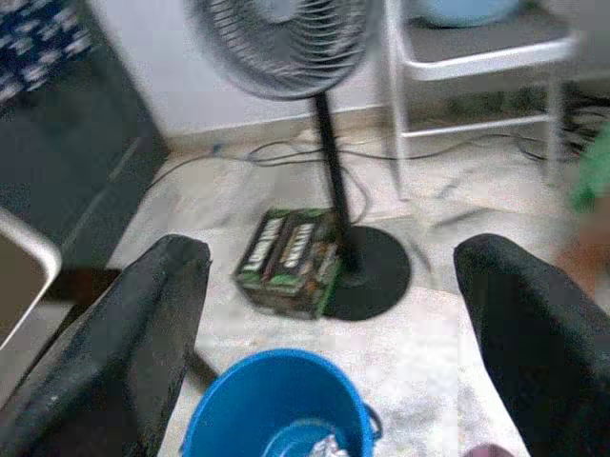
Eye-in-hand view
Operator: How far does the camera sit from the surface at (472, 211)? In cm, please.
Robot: 102.0 centimeters
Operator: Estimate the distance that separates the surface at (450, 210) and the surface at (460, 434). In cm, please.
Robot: 54.6 centimeters
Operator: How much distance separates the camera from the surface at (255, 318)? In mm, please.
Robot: 960 millimeters
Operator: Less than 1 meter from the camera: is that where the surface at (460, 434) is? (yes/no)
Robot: yes
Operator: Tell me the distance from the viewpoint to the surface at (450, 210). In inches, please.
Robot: 40.9 inches
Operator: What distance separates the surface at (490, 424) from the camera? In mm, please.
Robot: 712 millimeters
